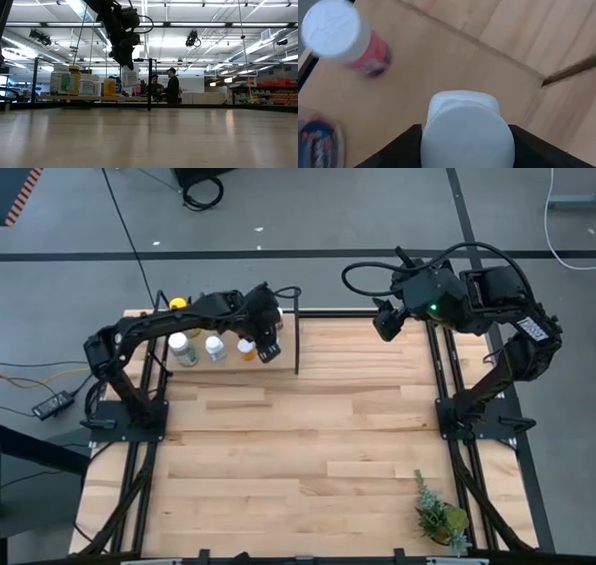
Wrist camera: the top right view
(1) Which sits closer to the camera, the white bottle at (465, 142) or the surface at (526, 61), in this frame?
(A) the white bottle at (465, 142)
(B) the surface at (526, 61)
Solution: A
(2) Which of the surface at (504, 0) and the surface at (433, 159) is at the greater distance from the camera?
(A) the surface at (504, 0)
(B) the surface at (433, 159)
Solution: A
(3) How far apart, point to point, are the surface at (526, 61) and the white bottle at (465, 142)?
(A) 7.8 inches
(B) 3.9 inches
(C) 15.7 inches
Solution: A
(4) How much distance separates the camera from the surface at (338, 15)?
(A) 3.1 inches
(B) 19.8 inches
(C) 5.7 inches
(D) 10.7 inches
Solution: C
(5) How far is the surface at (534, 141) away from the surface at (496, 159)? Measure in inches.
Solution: 0.6 inches
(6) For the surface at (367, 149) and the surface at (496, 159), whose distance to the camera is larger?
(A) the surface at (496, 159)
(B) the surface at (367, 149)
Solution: B
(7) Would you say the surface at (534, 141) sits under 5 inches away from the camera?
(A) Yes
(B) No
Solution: A
